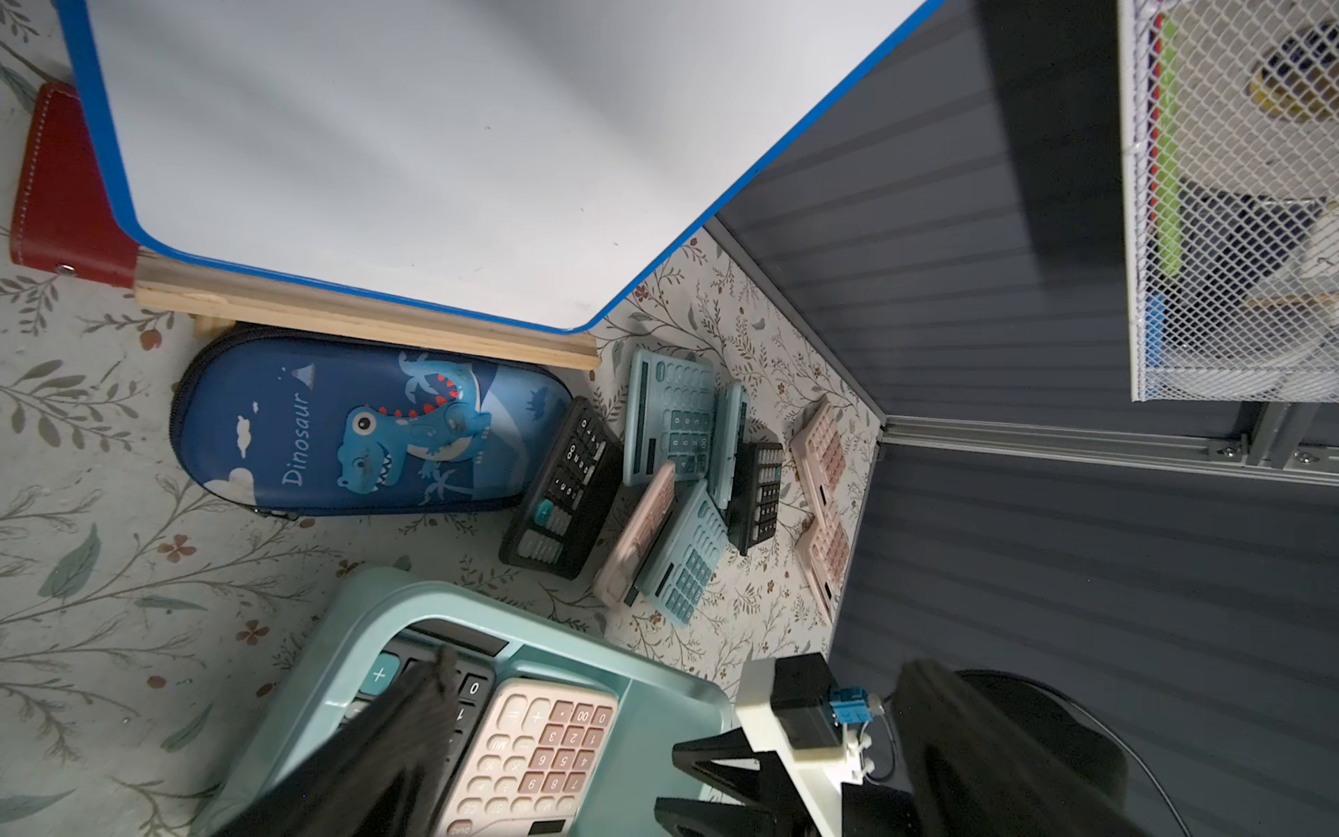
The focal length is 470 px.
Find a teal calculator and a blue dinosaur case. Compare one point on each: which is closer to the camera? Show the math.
Teal calculator: pixel (676, 570), depth ~ 47.3 cm
Blue dinosaur case: pixel (314, 423), depth ~ 27.0 cm
Comparison: 27.0 < 47.3
Closer: blue dinosaur case
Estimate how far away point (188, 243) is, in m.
0.194
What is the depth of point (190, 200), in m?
0.180
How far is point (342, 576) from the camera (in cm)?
31.4
